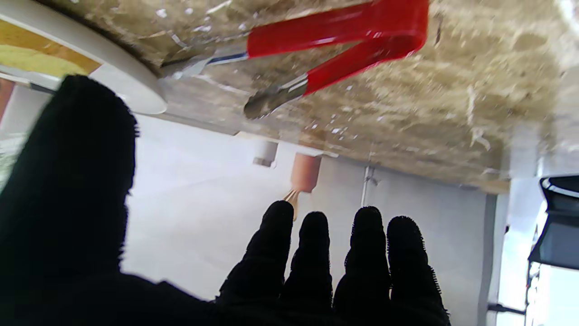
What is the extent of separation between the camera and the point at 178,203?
0.622m

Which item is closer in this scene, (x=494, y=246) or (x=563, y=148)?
(x=563, y=148)

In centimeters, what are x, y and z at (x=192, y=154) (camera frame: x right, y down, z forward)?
(-26.3, -3.3, 64.6)

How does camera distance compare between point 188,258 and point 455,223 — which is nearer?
point 188,258

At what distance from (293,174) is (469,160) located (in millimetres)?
392

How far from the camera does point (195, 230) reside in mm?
612

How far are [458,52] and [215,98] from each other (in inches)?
12.01

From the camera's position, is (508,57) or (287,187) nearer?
(508,57)

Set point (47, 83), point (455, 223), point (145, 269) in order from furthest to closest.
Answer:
point (455, 223)
point (145, 269)
point (47, 83)

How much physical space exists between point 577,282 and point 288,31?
1.693 m

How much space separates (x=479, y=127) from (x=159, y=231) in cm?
66.2

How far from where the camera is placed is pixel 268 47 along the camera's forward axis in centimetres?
16.4

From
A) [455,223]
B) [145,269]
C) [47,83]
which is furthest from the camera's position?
[455,223]

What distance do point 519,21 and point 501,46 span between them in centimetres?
2.3

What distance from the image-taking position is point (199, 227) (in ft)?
2.015

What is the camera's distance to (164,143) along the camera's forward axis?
2.103 ft

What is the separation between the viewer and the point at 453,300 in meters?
0.665

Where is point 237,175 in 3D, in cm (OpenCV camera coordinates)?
(-14.5, 2.3, 64.9)

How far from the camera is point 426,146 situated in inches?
14.68

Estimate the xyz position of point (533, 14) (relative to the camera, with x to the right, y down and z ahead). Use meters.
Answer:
(0.127, -0.080, 0.127)

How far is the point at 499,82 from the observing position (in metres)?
0.188

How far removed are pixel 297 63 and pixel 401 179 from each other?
22.78 inches

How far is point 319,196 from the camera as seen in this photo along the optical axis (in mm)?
664
